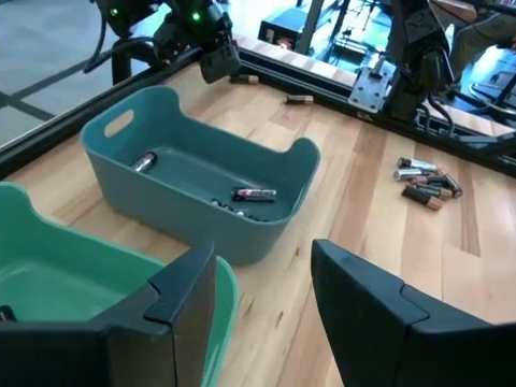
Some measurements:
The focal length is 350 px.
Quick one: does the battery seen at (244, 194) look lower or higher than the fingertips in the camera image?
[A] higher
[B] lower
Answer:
A
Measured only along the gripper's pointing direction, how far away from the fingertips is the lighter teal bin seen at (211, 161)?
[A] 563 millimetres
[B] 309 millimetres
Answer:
B
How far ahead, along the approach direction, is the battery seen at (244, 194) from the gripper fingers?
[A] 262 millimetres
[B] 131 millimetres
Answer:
A
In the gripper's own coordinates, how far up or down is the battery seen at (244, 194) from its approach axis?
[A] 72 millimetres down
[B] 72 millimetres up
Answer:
A
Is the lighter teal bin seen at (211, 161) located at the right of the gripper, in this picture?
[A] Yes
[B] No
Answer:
B
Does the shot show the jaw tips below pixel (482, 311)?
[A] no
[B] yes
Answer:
A
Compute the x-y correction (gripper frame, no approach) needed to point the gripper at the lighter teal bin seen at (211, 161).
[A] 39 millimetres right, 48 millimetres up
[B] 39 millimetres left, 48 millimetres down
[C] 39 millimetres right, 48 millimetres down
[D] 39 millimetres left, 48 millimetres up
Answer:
B
